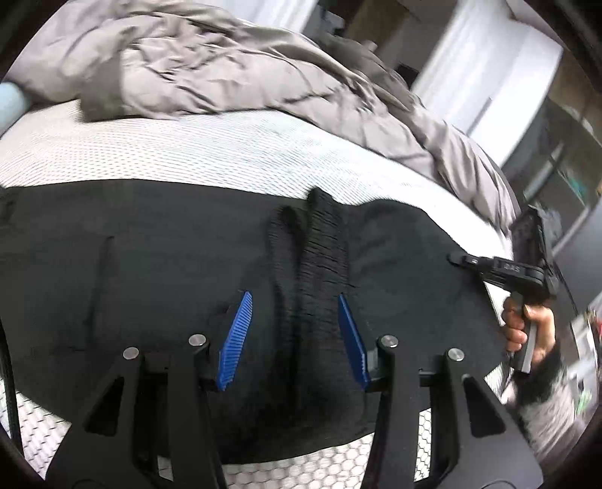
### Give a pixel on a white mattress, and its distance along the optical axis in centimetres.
[187, 150], 30.4 cm

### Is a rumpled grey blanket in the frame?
yes

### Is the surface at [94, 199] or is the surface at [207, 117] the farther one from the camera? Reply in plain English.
It would be the surface at [207, 117].

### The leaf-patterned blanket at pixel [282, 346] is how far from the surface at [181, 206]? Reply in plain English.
I can't tell, because I don't see any leaf-patterned blanket.

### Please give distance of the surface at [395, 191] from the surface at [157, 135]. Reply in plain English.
Somewhere around 47.9 cm.

